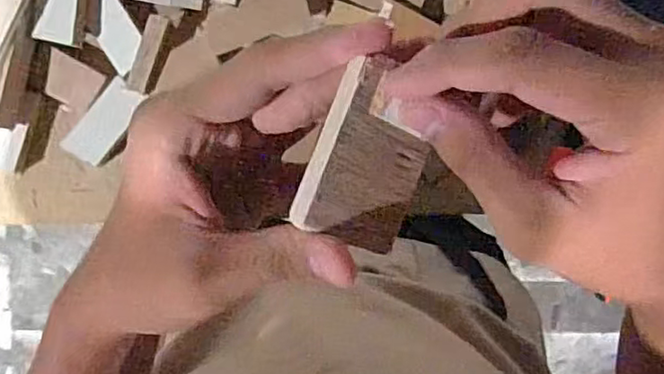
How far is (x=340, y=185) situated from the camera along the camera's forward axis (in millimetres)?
213

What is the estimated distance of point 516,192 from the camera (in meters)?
0.20

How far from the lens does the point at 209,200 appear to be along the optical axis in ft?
0.78

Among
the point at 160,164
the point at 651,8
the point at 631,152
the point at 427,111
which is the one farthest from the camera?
the point at 651,8

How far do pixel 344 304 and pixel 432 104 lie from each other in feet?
0.66

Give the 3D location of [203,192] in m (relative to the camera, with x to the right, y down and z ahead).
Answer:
(-0.046, 0.002, 0.235)

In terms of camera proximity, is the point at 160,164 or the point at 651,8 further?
the point at 651,8

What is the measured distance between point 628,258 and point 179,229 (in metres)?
0.15

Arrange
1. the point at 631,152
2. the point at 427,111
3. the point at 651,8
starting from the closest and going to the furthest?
the point at 631,152 < the point at 427,111 < the point at 651,8

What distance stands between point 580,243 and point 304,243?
0.09 m

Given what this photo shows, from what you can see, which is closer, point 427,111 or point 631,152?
point 631,152

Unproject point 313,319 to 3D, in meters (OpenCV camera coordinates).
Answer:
(-0.009, 0.074, 0.359)

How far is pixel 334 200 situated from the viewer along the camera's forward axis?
21.2 centimetres

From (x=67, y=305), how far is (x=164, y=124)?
0.09 metres

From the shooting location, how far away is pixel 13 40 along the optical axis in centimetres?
56.8

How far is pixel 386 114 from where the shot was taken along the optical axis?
0.700ft

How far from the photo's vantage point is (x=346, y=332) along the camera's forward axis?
0.35m

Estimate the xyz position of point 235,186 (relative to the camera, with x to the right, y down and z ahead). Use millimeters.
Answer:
(-36, -1, 245)

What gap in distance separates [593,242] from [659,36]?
6.8cm

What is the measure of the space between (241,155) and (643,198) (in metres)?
0.14

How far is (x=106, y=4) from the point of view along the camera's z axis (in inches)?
23.32

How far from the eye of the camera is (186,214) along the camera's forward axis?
0.768 feet
